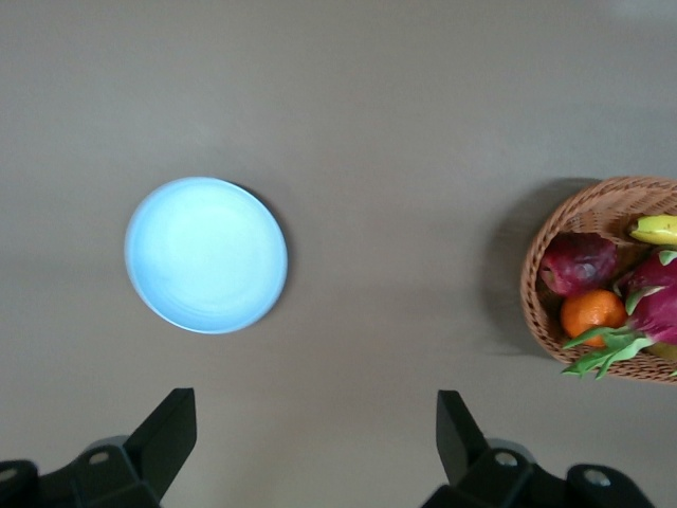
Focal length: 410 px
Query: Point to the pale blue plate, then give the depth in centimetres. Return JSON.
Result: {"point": [204, 254], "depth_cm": 53.2}
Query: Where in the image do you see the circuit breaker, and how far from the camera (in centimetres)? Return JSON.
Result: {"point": null, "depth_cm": null}
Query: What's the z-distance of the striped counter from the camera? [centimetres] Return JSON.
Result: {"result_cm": null}
